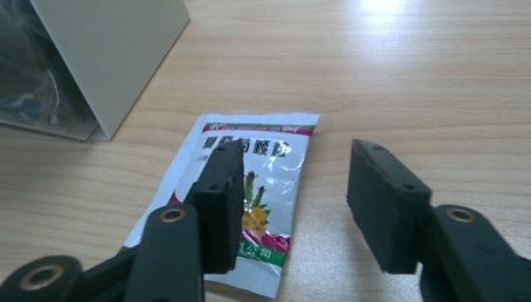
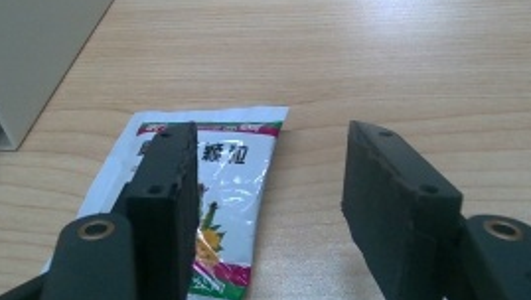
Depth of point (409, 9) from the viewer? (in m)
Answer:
approximately 0.20m
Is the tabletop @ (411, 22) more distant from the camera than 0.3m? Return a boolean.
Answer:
false
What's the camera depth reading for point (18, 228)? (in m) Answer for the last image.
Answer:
approximately 0.16m
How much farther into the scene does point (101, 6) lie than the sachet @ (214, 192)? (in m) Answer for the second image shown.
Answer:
approximately 0.09m
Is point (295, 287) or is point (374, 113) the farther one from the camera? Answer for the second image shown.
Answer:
point (374, 113)
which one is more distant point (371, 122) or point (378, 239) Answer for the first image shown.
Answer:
point (371, 122)
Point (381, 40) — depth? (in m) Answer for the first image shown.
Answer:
approximately 0.18m
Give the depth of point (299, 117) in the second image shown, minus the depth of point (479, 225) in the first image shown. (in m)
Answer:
0.11m
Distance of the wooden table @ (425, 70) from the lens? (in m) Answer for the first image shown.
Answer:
approximately 0.16m
